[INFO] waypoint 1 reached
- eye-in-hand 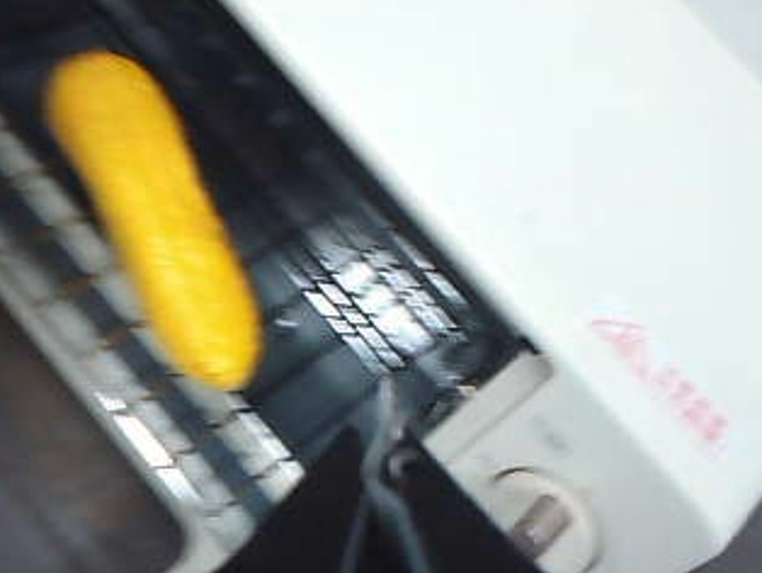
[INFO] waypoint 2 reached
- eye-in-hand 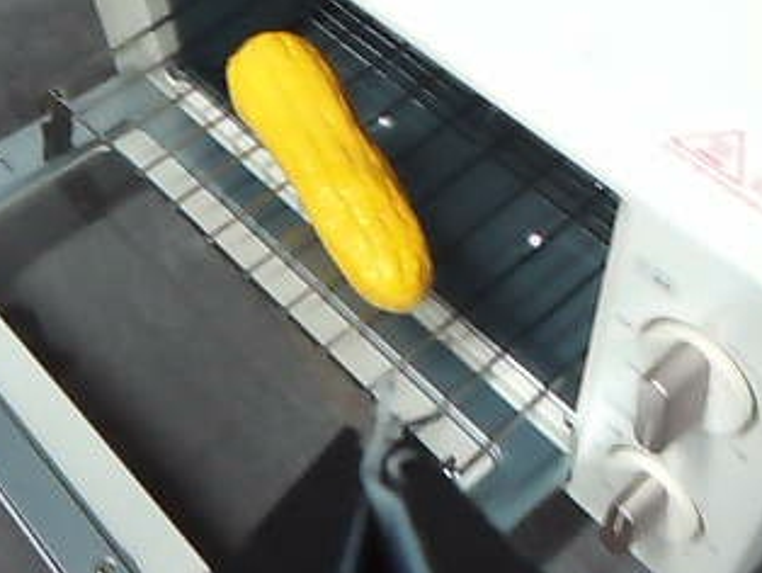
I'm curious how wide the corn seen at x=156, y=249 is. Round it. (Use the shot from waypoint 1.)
4 centimetres wide.
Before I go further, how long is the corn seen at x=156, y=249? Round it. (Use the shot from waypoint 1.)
Estimated 13 centimetres.
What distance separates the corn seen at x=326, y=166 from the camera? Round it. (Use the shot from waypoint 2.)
Roughly 40 centimetres from the viewpoint.
